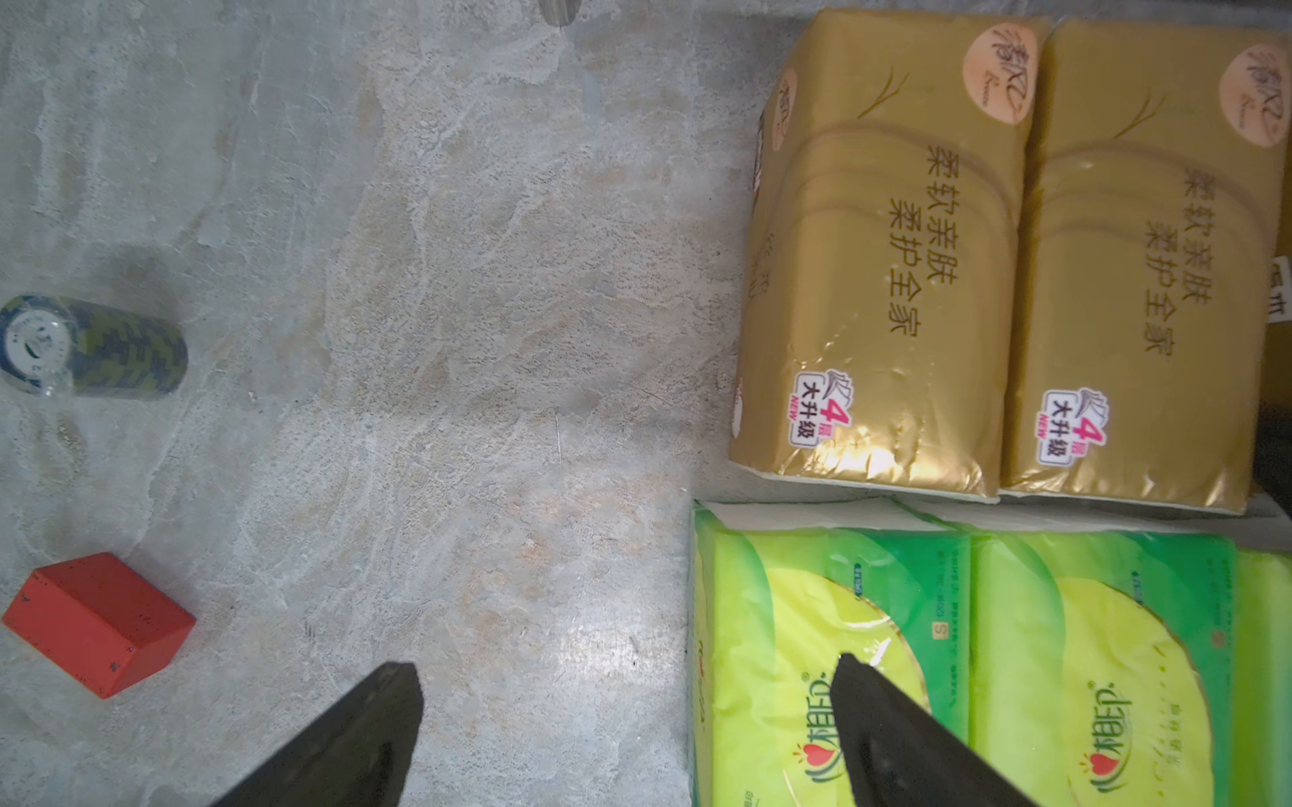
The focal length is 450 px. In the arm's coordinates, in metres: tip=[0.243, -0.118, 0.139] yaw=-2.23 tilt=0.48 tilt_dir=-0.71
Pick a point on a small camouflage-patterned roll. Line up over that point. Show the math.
Small camouflage-patterned roll: pixel (96, 337)
Where the gripper would land: (625, 528)
Gap right in the picture ≈ -0.220 m
Gap up in the picture ≈ 0.084 m
Picture right, in the arm's axes = (cos(yaw), sin(yaw)) = (cos(-2.23), sin(-2.23)) = (-0.612, -0.790)
Picture up, in the arm's axes = (-sin(yaw), cos(yaw)) = (0.790, -0.612)
Move = gap right × picture right + gap up × picture up = -0.220 × (-0.612, -0.790) + 0.084 × (0.790, -0.612) = (0.201, 0.122) m
New position = tip + move = (0.243, -0.118) + (0.201, 0.122) = (0.444, 0.004) m
Length of the move = √(0.201² + 0.122²) = 0.235 m
Already lined up (within 0.02 m)? 0.235 ≥ 0.02, so no
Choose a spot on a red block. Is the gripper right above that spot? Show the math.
Red block: pixel (123, 637)
Where the gripper would land: (625, 528)
Gap right in the picture ≈ -0.224 m
Gap up in the picture ≈ -0.039 m
Picture right, in the arm's axes = (cos(yaw), sin(yaw)) = (cos(-2.23), sin(-2.23)) = (-0.612, -0.790)
Picture up, in the arm's axes = (-sin(yaw), cos(yaw)) = (0.790, -0.612)
Move = gap right × picture right + gap up × picture up = -0.224 × (-0.612, -0.790) + (-0.039) × (0.790, -0.612) = (0.106, 0.201) m
New position = tip + move = (0.243, -0.118) + (0.106, 0.201) = (0.349, 0.083) m
Length of the move = √(0.106² + 0.201²) = 0.227 m
Lined up (within 0.02 m)? 0.227 ≥ 0.02, so no
